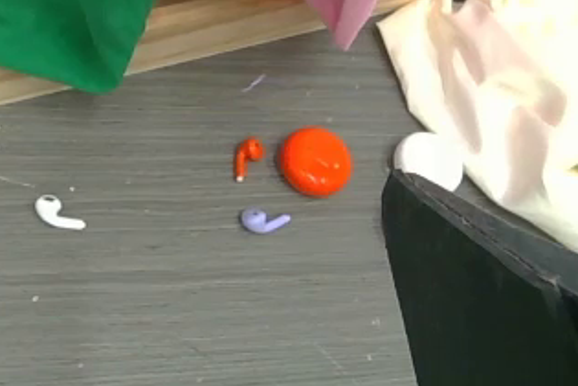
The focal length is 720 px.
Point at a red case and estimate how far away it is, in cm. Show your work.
Position in the image: (316, 160)
Edge pixels: (277, 162), (353, 162)
Apparent span = 353 - 277 = 76 px
Real span ≈ 5.2 cm
Depth = focal length × real span / apparent span = 720 × 5.2 / 76 = 49.3 cm
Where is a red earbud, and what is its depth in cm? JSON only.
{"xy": [244, 157], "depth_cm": 48.6}
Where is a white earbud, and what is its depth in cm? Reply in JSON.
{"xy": [59, 212], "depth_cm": 44.1}
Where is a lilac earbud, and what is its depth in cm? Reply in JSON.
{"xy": [265, 223], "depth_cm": 46.2}
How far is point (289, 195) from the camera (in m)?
0.483
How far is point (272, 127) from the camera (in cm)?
51.0
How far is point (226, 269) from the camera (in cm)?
44.5
